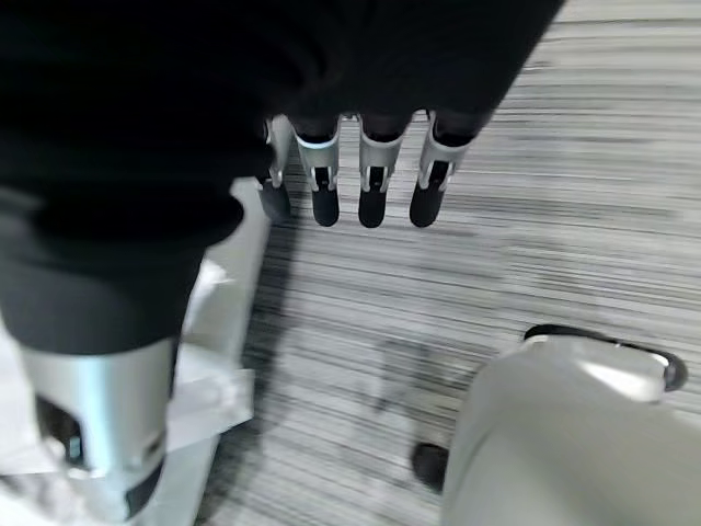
The distance from the camera to the spot at (480, 300) is 55.6 centimetres.
The distance from the camera to the spot at (282, 483) is 61.4 centimetres.
The distance from the camera to the spot at (605, 145) is 52.8 centimetres.
The distance from the camera to the spot at (489, 330) is 54.5 centimetres.
The distance from the camera to the spot at (299, 323) is 64.8 centimetres.
